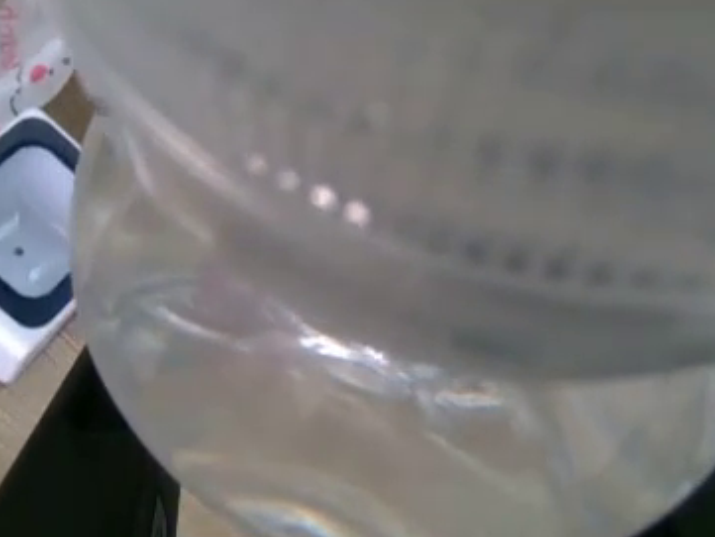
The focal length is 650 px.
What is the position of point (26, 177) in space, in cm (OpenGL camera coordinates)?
(-17.8, 4.9, -32.9)

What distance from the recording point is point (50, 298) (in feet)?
1.044

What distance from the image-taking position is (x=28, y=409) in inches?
13.73

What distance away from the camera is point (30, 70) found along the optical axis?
0.352 metres

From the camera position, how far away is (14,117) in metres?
0.335

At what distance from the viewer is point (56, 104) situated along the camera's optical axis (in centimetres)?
41.7

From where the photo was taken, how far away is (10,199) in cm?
32.3

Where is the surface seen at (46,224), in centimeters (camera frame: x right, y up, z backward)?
(-16.6, 2.3, -32.8)

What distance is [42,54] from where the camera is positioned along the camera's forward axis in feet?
1.165

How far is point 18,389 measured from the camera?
34.9 centimetres

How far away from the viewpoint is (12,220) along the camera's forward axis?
0.321m
